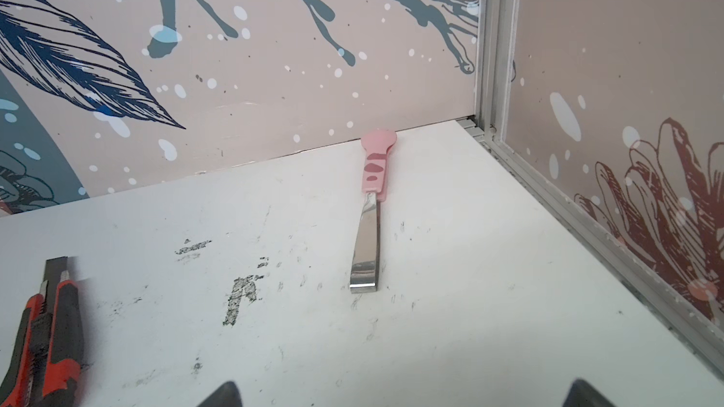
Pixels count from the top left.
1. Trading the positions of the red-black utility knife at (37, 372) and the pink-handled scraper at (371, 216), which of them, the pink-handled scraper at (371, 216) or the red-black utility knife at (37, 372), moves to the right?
the red-black utility knife
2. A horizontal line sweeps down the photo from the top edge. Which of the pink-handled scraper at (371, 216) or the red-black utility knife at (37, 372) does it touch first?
the pink-handled scraper
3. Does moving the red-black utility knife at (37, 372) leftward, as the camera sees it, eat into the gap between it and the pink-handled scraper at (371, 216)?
no
